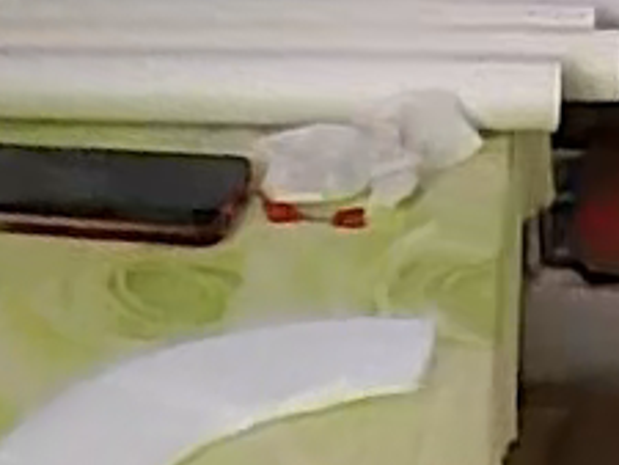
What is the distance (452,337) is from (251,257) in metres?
0.113

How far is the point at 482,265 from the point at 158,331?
0.152 meters

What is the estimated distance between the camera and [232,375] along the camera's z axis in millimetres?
621

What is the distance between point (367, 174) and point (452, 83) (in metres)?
0.085

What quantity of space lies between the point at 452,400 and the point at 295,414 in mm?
64

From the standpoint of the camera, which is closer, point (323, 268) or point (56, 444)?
point (56, 444)

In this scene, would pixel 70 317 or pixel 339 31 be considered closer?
pixel 70 317

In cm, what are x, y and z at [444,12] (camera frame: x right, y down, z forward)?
(7.6, -12.5, 88.6)

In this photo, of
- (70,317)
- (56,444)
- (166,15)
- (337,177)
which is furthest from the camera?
(166,15)

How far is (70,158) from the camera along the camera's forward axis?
777mm

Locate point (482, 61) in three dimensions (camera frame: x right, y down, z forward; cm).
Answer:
(9.2, -9.1, 83.1)

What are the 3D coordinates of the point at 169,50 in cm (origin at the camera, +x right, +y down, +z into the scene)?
(-7.6, -9.9, 84.0)

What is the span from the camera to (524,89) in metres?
0.824

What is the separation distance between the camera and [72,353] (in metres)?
0.653

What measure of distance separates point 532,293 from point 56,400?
0.742 metres

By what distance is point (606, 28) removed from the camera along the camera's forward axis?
2.923ft

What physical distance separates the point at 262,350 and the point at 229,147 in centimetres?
19.4

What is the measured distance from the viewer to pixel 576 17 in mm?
890

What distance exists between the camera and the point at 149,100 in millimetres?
815

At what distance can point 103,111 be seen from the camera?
2.648 feet

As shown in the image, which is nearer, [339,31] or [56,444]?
[56,444]

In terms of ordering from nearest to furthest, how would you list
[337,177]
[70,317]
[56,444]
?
[56,444]
[70,317]
[337,177]

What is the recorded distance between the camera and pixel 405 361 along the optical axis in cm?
63.2
